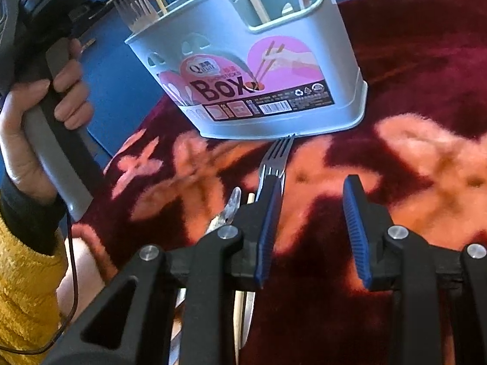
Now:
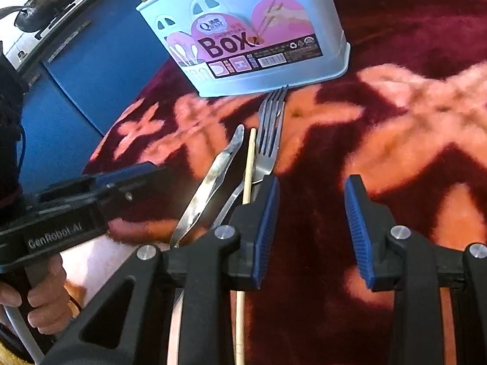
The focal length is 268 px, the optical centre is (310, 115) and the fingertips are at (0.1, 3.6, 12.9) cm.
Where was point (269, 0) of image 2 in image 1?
[267, 40]
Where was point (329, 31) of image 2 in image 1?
[341, 71]
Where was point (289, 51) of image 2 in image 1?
[295, 98]
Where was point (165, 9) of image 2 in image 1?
[153, 45]
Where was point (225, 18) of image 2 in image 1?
[216, 61]
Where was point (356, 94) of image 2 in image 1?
[372, 158]
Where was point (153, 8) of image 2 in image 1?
[141, 42]
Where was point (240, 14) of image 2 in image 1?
[235, 56]
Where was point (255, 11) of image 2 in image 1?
[251, 53]
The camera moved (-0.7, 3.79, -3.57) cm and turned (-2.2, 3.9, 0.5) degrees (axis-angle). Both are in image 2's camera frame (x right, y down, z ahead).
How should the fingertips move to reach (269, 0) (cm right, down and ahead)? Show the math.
Same point in image 1: (267, 40)
Lens distortion: too large to triangulate
Depth ≈ 20.1 cm
Right of the camera ≈ -3.3 cm
Down from the camera ≈ -9.4 cm
From the fingertips = (right, down, depth) - fingertips = (-3.3, -9.4, 20.1) - (0.1, 3.6, 12.9) = (-3.4, -13.0, 7.2) cm
Between the fingers? no
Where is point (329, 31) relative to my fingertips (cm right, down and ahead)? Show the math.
Same point in image 1: (341, 71)
Lens distortion: too large to triangulate
Depth ≈ 22.9 cm
Right of the camera ≈ 1.7 cm
Down from the camera ≈ -7.5 cm
From the fingertips = (right, down, depth) - fingertips = (1.7, -7.5, 22.9) - (0.1, 3.6, 12.9) = (1.6, -11.1, 10.0) cm
Between the fingers? no
